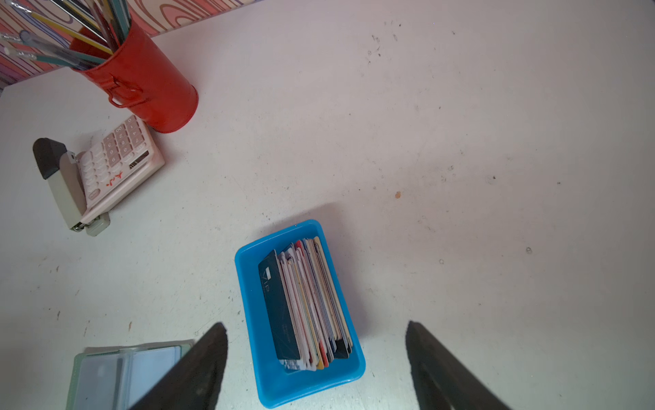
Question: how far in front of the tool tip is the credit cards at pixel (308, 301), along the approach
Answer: 0.084 metres

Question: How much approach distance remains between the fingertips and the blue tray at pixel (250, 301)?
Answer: 0.098 metres

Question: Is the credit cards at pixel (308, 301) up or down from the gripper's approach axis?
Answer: down

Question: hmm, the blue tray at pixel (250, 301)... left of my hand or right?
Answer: left

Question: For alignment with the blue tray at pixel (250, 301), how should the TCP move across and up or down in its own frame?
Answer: left by 0.060 metres, then down by 0.092 metres

